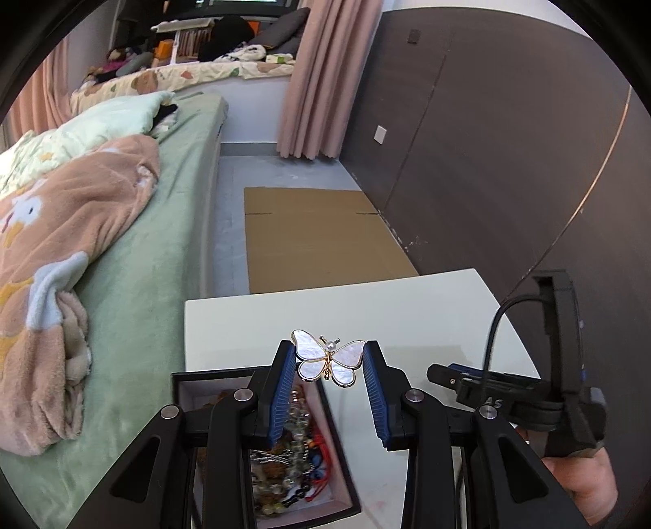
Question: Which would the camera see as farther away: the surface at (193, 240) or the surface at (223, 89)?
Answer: I'd go with the surface at (223, 89).

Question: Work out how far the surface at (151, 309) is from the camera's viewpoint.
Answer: The depth is 8.7 inches.

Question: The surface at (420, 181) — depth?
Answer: Somewhere near 37.1 inches.

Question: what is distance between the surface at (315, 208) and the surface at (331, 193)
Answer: They're about 7.5 inches apart.

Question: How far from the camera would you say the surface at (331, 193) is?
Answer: Looks like 51.2 inches.

